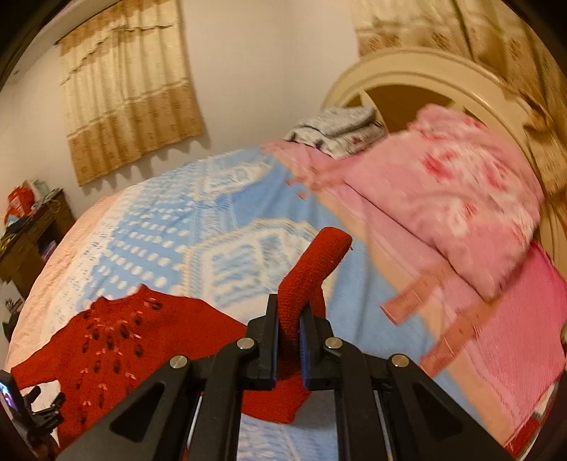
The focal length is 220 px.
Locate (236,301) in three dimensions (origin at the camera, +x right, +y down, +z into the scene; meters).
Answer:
(-0.086, 0.099, 0.369)

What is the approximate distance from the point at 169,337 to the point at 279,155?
36.77 inches

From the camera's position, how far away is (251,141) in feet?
6.384

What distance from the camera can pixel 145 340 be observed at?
30.2 centimetres

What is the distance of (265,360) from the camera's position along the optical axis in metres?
0.068

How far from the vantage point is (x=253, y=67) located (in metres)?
1.514

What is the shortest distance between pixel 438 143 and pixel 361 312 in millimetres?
508

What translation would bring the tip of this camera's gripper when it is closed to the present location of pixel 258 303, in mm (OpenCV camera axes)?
(-48, 63, 231)

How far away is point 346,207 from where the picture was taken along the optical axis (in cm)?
55.7

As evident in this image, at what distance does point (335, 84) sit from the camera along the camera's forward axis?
3.647 feet

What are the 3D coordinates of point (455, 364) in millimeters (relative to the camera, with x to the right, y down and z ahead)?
(249, 175, 212)

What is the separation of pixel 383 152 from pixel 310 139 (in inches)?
23.38

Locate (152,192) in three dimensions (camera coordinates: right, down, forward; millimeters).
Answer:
(-663, -257, 924)

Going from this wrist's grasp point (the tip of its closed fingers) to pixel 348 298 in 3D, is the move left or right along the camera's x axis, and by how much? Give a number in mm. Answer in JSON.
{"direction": "right", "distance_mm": 102}

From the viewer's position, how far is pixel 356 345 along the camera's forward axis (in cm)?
27.6

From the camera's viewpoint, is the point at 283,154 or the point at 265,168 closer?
the point at 265,168

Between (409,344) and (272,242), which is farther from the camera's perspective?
(272,242)

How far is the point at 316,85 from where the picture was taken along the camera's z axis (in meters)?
1.355

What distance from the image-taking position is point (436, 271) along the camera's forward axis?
1.135 ft

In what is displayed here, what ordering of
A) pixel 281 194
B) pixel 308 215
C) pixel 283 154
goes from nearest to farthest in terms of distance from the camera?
1. pixel 308 215
2. pixel 281 194
3. pixel 283 154

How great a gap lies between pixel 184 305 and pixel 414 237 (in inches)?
19.78

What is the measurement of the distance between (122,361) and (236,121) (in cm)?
205.5

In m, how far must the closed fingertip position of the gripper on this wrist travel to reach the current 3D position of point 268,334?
0.050

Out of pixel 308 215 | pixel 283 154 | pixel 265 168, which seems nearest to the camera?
pixel 308 215

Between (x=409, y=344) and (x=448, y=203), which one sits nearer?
(x=409, y=344)

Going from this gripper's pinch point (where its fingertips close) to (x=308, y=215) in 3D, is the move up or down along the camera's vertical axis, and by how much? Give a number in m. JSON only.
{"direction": "up", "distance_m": 0.108}

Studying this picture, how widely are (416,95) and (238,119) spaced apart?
1.623 metres
